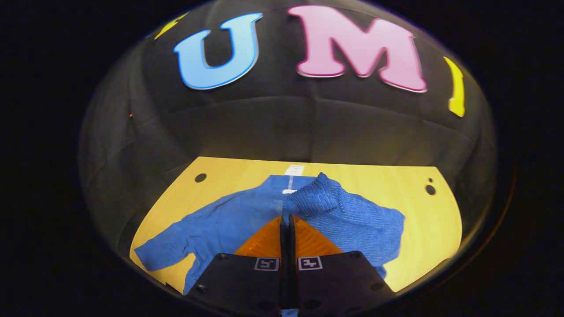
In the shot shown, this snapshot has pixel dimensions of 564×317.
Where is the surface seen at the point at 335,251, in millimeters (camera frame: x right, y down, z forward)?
(36, 71, 75)

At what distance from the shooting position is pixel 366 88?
10.88 inches

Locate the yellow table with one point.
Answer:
(423,229)

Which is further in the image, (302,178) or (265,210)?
(302,178)

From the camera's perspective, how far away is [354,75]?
261 millimetres

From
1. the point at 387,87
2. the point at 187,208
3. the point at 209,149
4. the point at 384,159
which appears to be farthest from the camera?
the point at 209,149

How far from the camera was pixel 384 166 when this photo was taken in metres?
0.44

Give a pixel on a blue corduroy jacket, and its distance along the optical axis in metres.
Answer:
[229,224], 0.312 metres

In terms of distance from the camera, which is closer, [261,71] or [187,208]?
[261,71]

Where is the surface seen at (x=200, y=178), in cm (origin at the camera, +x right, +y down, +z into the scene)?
(-34.4, 7.6, 51.2)

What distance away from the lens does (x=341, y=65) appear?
252 millimetres

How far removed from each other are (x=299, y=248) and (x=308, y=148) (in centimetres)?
41.9

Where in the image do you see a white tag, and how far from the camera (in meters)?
(294, 169), 0.487 meters

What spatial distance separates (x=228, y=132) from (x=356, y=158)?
47.9 centimetres

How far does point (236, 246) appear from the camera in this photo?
25.4cm

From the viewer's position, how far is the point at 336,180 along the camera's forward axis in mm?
423

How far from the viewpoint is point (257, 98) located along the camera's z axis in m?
0.37

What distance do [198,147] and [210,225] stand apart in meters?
0.44

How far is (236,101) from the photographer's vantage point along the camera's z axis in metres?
0.39

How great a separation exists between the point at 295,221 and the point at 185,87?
0.56 meters
